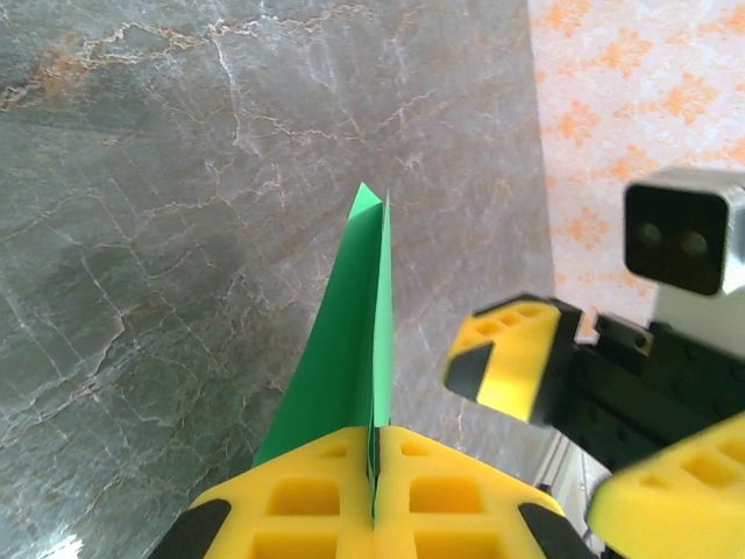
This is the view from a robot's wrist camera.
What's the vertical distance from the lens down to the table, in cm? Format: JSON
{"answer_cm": 14.4}
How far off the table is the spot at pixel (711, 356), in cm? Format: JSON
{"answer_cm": 15.1}
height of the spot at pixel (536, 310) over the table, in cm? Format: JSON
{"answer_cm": 8.7}
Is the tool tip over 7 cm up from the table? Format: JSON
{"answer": true}
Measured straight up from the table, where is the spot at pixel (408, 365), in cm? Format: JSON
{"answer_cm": 0.0}
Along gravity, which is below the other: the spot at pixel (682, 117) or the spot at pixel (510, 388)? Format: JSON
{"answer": "spot at pixel (510, 388)"}
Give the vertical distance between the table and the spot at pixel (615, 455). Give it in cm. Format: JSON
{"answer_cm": 11.6}
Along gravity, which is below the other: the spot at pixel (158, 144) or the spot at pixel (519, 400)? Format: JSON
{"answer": "spot at pixel (158, 144)"}
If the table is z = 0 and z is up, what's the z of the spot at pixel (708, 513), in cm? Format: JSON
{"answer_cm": 14.6}
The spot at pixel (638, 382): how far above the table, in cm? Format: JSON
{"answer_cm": 12.6}
